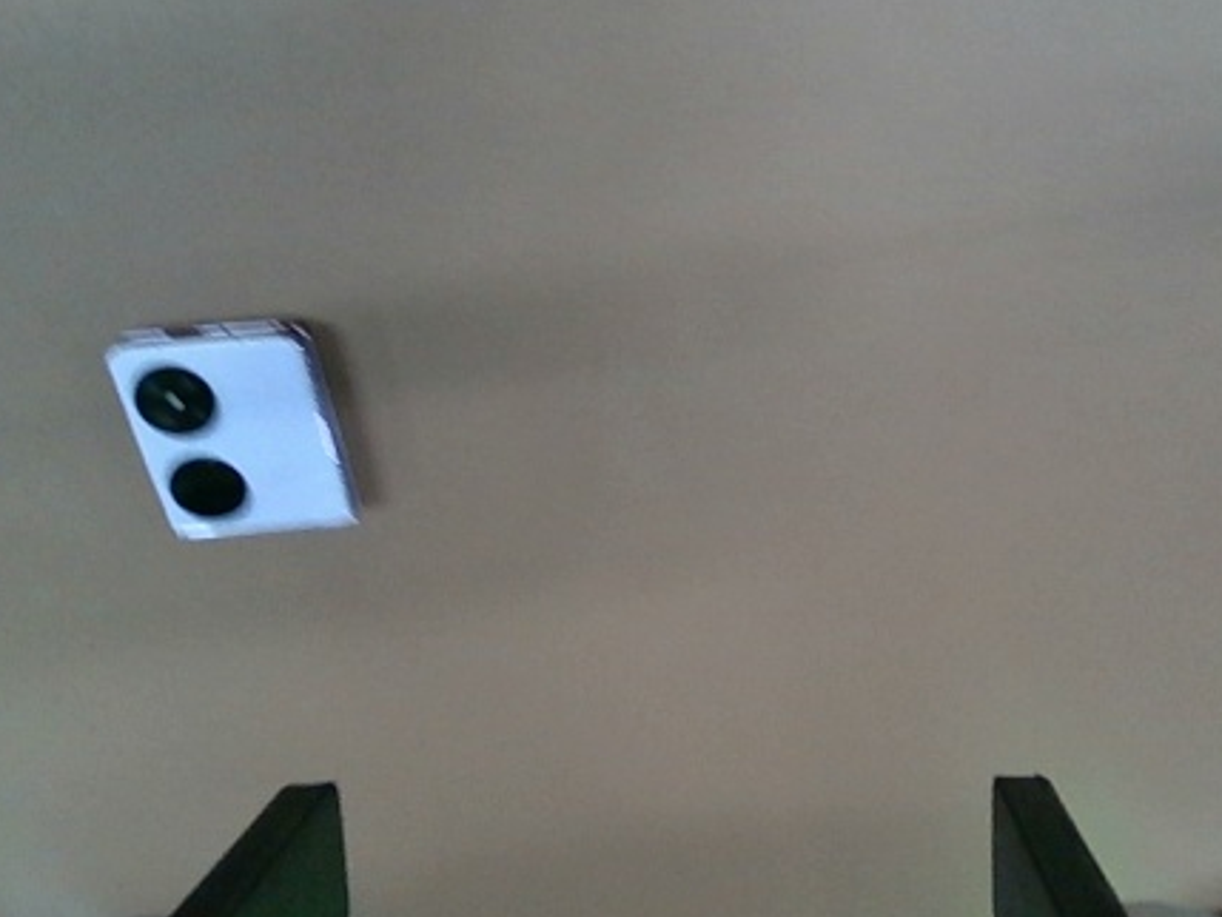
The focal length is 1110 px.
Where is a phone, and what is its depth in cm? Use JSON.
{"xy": [240, 428], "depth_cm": 41.9}
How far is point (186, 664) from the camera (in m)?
0.500
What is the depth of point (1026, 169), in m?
0.390
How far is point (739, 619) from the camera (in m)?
0.489
